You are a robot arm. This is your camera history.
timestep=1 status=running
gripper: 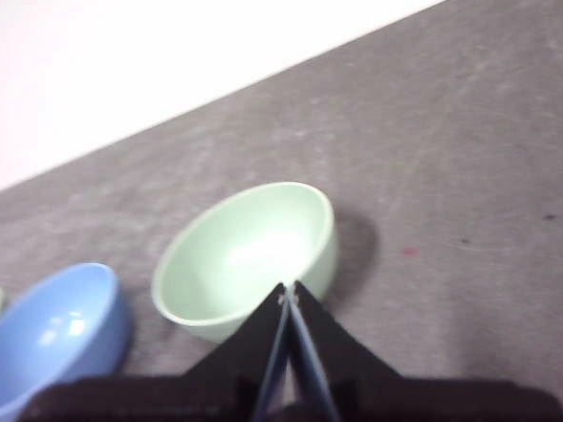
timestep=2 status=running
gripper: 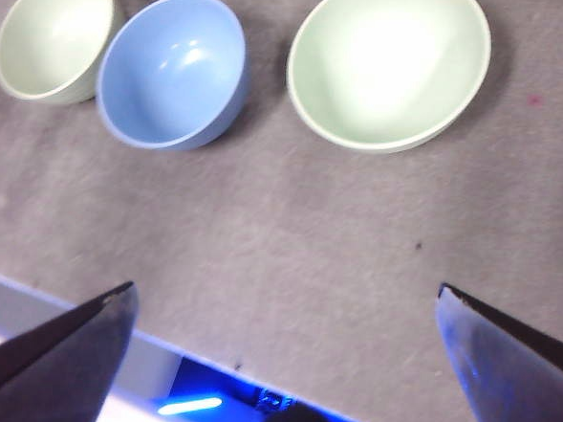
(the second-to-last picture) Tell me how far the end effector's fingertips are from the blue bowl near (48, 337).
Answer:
34.0 centimetres
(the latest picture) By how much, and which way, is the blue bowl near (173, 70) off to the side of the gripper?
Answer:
left by 10.9 centimetres
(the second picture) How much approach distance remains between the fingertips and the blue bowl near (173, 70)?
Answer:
31.6 centimetres
